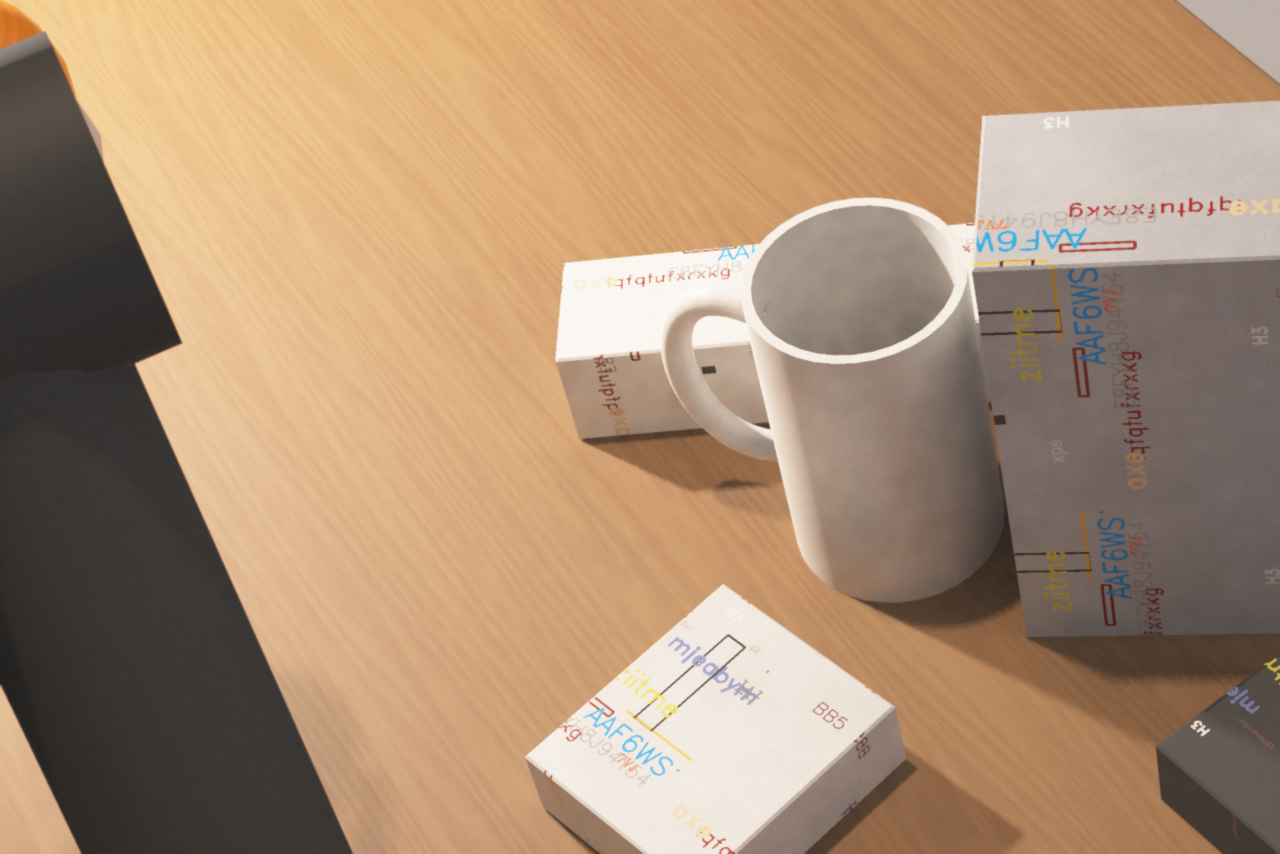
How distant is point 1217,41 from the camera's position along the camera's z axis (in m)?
1.077

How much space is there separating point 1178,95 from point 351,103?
307 mm

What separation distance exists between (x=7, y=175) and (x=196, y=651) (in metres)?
0.100

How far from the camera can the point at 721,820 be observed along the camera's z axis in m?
0.864

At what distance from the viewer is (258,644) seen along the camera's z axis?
0.603 meters

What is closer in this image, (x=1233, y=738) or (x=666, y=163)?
(x=1233, y=738)

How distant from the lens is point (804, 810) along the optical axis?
872 millimetres

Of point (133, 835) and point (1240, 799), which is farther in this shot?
point (1240, 799)

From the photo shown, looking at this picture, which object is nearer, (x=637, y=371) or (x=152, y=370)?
(x=637, y=371)

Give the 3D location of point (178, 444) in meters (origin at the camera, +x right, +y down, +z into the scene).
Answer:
(-0.158, 0.006, 1.041)

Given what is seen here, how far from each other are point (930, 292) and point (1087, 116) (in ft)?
0.330

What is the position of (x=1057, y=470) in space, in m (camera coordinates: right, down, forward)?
(0.118, 0.012, 0.859)

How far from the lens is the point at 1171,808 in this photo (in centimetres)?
87.1

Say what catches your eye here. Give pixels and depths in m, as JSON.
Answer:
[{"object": "mug", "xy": [866, 419], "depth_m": 0.875}]

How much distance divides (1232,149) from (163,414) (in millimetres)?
408

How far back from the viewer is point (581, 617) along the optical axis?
958 mm

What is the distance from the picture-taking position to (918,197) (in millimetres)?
1053

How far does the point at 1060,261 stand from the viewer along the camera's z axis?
0.798 m
